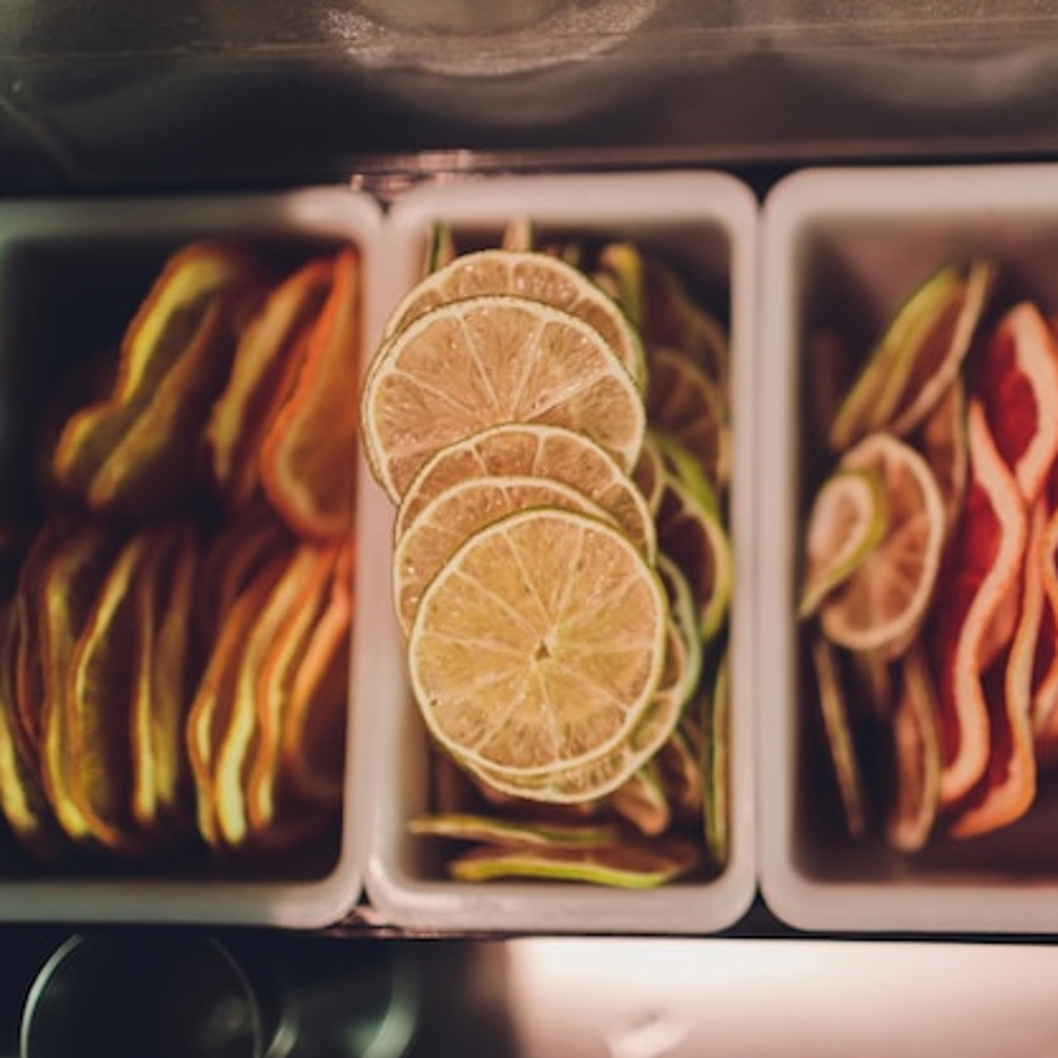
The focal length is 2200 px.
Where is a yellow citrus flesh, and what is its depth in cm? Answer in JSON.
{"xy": [493, 384], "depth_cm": 40.6}
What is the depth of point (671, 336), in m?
0.449
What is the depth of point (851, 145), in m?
0.460
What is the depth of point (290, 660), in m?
0.419
